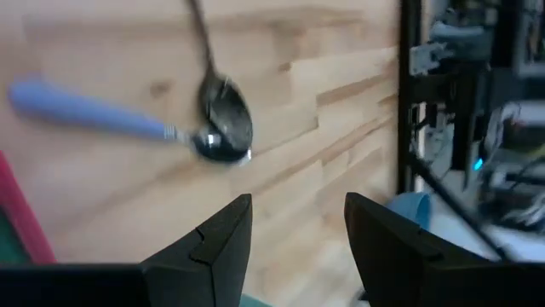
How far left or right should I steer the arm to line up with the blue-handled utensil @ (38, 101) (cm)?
14.4 cm left
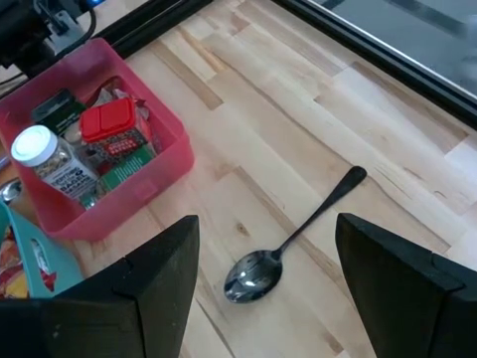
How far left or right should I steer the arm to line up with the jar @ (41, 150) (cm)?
22.1 cm left
